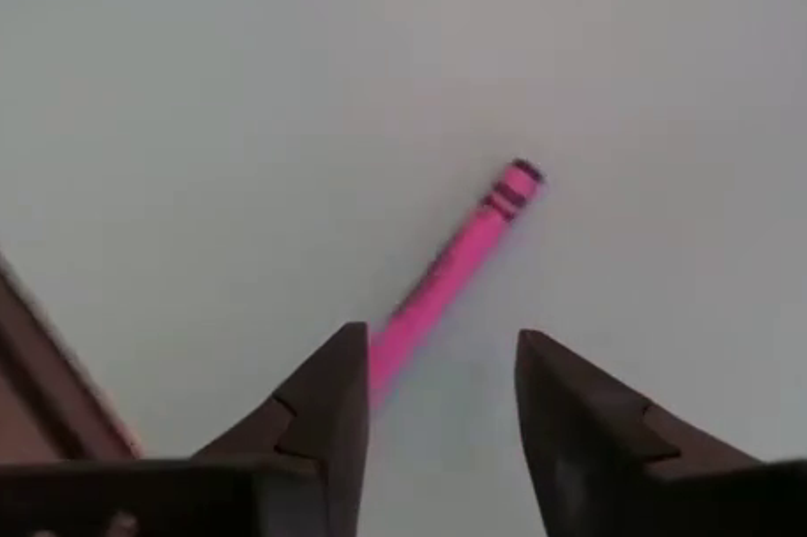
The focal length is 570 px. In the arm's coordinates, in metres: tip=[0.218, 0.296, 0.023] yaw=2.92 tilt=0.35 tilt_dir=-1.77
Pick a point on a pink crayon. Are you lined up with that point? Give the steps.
Pink crayon: at (449, 264)
Where the gripper would land: (440, 334)
Gap right in the image: about 0.001 m
Gap up in the image: about 0.017 m
Image right, in the arm's axes = (cos(yaw), sin(yaw)) = (cos(2.92), sin(2.92)) = (-0.976, 0.220)
Image up, in the arm's axes = (-sin(yaw), cos(yaw)) = (-0.220, -0.976)
Move = gap right * image right + gap up * image up = 0.001 * (-0.976, 0.220) + 0.017 * (-0.220, -0.976) = (-0.005, -0.016) m
Goal = tip + move = (0.218, 0.296) + (-0.005, -0.016) = (0.213, 0.280) m
Length of the move = sqrt((-0.005)^2 + (-0.016)^2) = 0.017 m
Lined up (within 0.02 m)? 0.017 < 0.02, so yes
